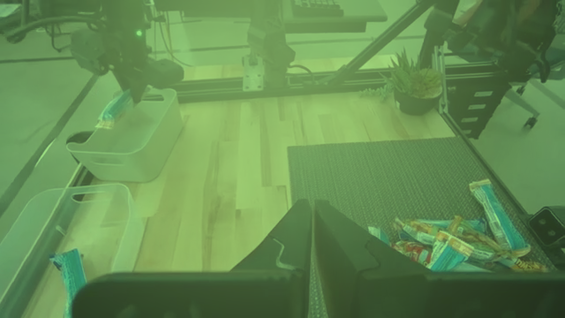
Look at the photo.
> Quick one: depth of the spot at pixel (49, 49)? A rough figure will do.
That's 281 cm.
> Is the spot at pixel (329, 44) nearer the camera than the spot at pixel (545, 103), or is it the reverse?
Closer: the spot at pixel (545, 103)
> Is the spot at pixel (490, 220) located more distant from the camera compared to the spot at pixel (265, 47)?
No.
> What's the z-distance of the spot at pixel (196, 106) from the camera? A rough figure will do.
The spot at pixel (196, 106) sits about 68 cm away.
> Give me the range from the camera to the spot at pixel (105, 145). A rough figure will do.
56 cm from the camera.
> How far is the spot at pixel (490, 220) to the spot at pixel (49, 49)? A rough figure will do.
Looks like 376 cm.
